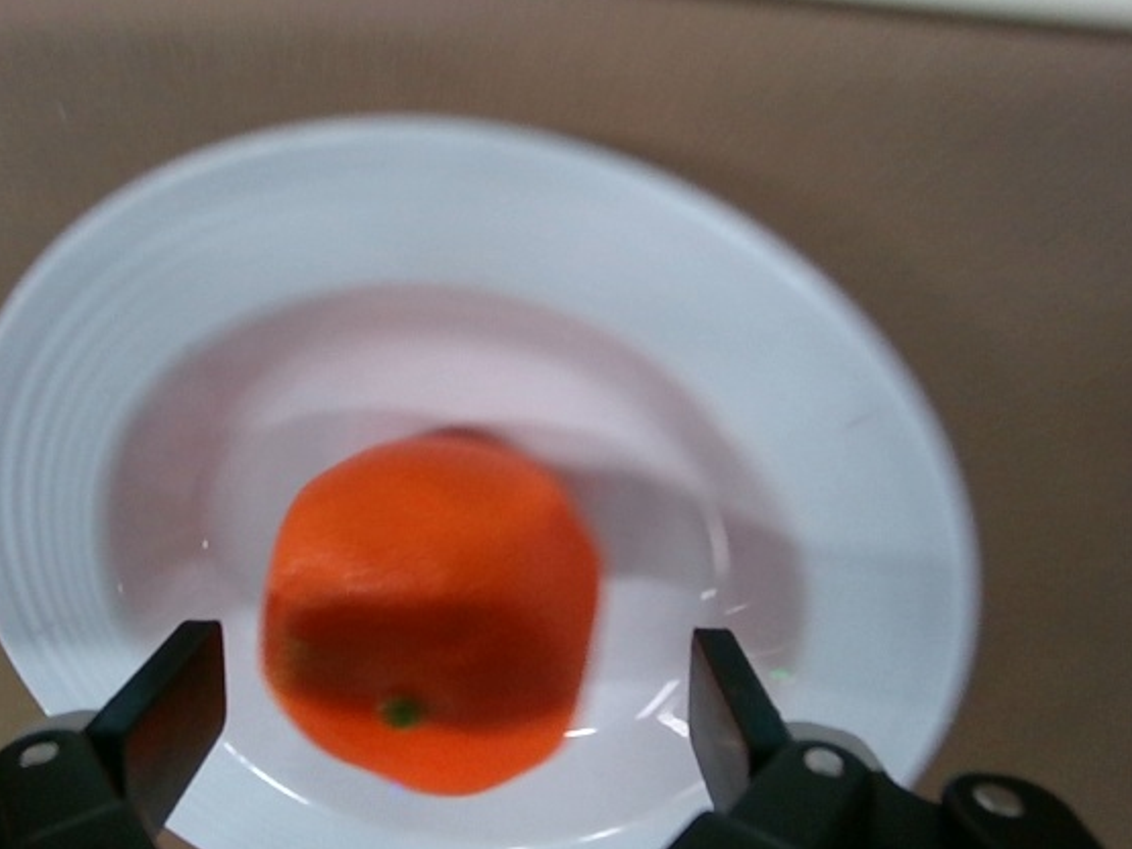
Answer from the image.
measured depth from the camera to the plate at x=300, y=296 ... 15.1 cm
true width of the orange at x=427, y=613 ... 6.2 cm
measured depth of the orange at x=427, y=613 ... 13.9 cm
